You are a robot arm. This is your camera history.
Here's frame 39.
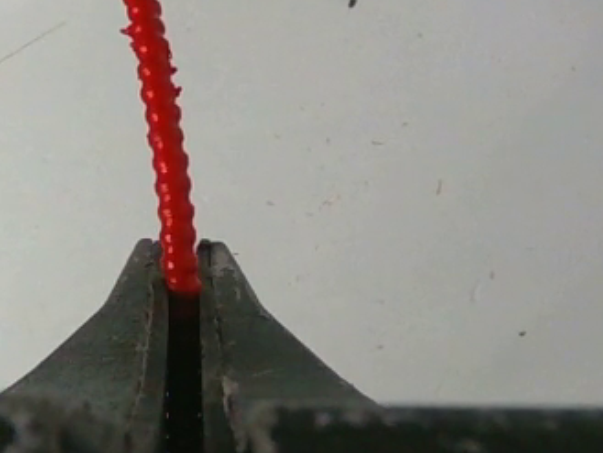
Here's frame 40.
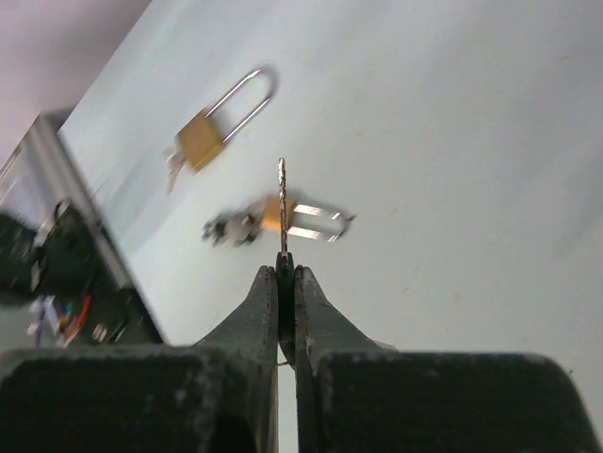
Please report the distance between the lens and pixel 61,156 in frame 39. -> ~401 millimetres
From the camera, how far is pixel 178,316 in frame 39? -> ~106 millimetres
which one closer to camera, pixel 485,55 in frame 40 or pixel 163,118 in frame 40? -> pixel 485,55 in frame 40
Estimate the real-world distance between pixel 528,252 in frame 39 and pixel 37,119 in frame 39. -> ~258 millimetres
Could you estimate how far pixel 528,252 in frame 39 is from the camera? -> ~405 millimetres
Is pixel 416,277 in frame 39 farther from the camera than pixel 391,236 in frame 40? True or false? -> true
